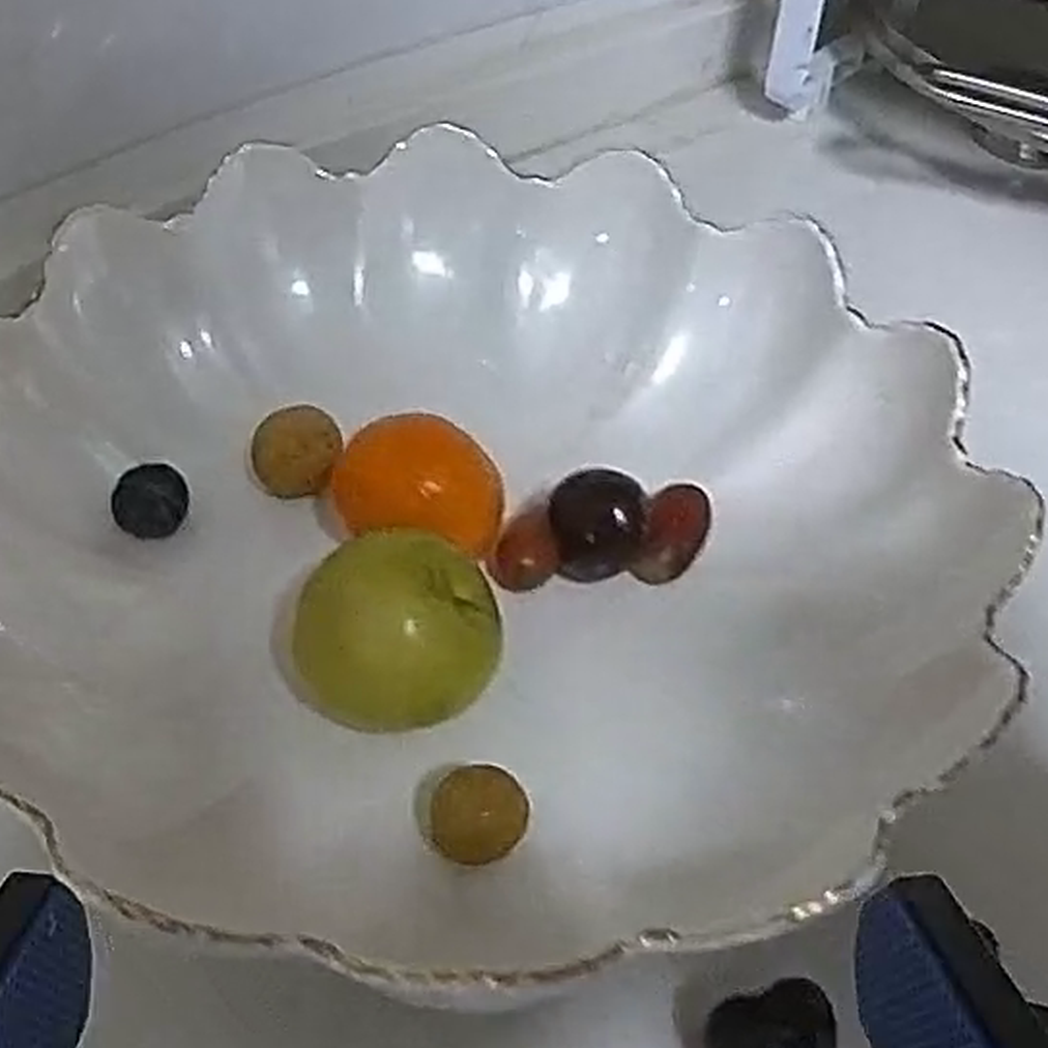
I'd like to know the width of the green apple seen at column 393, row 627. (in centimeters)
Approximately 4.9 cm
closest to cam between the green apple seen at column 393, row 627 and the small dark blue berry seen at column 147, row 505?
The green apple
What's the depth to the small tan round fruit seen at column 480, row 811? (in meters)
Approximately 0.258 m
